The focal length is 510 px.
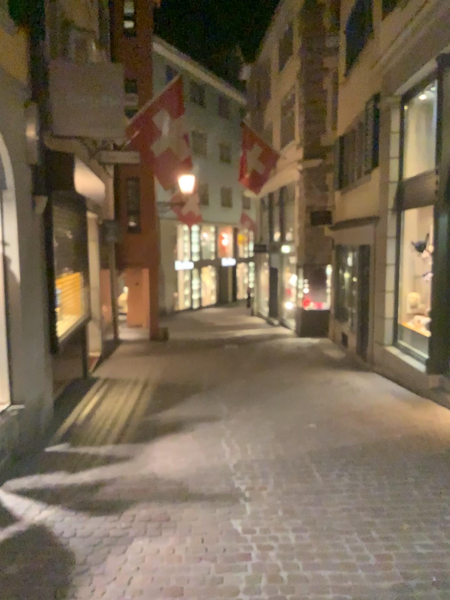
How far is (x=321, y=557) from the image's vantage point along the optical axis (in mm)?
2924

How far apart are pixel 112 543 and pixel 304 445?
2.32m

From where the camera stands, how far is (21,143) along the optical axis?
4852 millimetres

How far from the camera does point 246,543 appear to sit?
3066mm

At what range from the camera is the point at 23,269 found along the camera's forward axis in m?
4.82

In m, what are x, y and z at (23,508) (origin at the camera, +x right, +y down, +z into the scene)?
(-1.39, 1.49, 3.51)

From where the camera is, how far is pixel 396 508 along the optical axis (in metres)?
3.54

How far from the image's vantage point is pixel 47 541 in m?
3.09

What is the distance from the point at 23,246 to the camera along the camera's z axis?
4809 mm

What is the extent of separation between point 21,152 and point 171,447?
316 cm

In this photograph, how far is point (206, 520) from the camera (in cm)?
337

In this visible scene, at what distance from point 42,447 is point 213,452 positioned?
1.60 m

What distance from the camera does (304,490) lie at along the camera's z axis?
12.7ft

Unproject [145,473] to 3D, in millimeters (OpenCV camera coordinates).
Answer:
(-649, 1485, 4176)

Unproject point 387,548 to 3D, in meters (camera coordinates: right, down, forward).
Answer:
(0.97, 1.53, 3.03)
